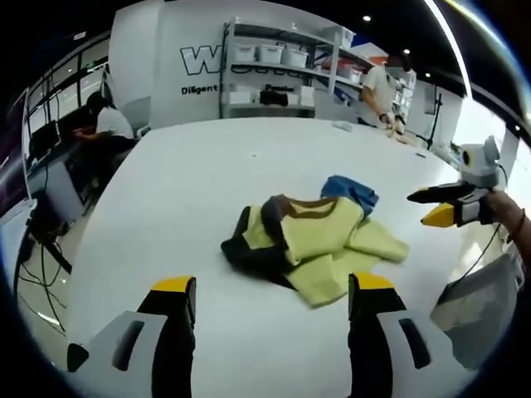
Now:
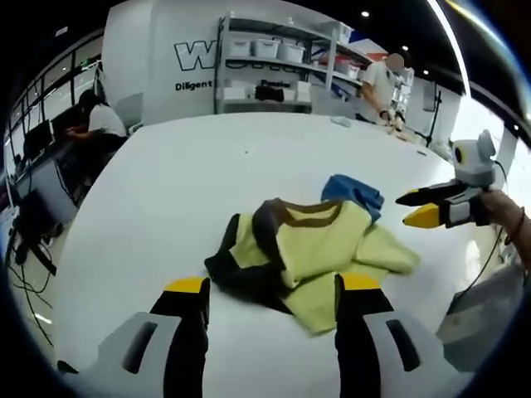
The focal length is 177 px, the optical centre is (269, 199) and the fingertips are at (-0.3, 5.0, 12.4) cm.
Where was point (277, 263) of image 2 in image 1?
[282, 245]
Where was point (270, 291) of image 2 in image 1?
[276, 269]
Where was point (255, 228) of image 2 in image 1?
[264, 218]
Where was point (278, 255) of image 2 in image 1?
[283, 239]
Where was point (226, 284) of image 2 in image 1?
[239, 264]
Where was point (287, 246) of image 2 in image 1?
[290, 233]
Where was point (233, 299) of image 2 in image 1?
[244, 277]
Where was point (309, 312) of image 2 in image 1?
[308, 287]
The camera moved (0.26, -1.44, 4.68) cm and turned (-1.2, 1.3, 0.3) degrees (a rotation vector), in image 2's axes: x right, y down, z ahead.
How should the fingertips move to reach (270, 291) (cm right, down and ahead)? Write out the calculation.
Match in image 1: (276, 269)
Lens distortion: too large to triangulate
Estimated depth ≈ 18.3 cm
Right of the camera ≈ 0.2 cm
Down from the camera ≈ 10.6 cm
From the fingertips = (right, down, depth) - fingertips = (0.2, 10.6, 18.3) - (-0.3, 5.0, 12.4) = (0.5, 5.6, 5.9) cm
Would closing now pinch that exact spot? no
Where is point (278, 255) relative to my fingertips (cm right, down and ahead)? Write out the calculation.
Match in image 1: (283, 239)
Lens distortion: too large to triangulate
Estimated depth ≈ 18.5 cm
Right of the camera ≈ 1.0 cm
Down from the camera ≈ 6.1 cm
From the fingertips = (right, down, depth) - fingertips = (1.0, 6.1, 18.5) - (-0.3, 5.0, 12.4) = (1.3, 1.1, 6.1) cm
Would closing now pinch that exact spot? no
